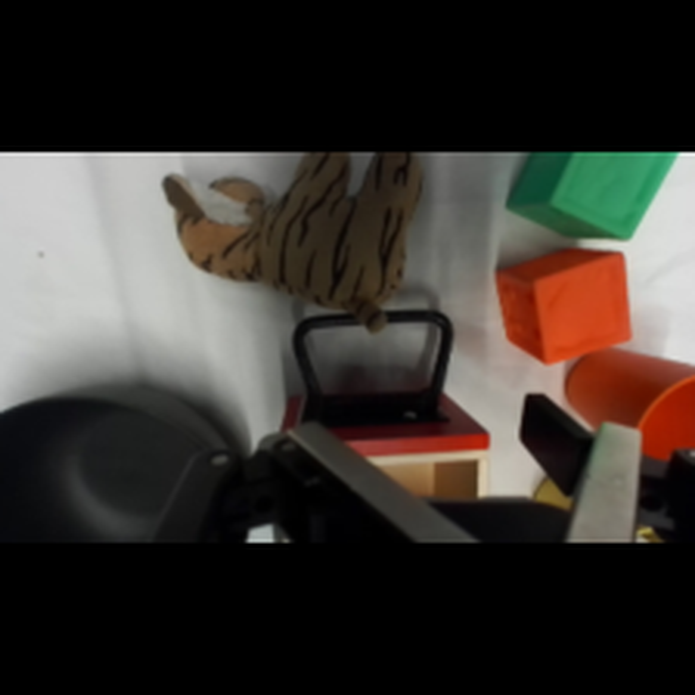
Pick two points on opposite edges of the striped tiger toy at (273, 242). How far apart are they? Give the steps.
Physical size ≈ 12.4 cm
Edge pixels: (181, 242), (404, 242)
Size in pixels = 404 - 181 = 223 px
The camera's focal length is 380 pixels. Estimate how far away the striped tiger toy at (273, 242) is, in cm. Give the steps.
Depth = focal length * physical size / size in pixels = 380 * 12.4 / 223 = 21.1 cm
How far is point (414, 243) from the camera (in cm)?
26.3
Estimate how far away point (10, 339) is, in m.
0.26
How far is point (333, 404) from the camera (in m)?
0.24
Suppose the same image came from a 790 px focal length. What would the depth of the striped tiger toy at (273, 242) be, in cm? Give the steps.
Depth = focal length * physical size / size in pixels = 790 * 12.4 / 223 = 43.9 cm
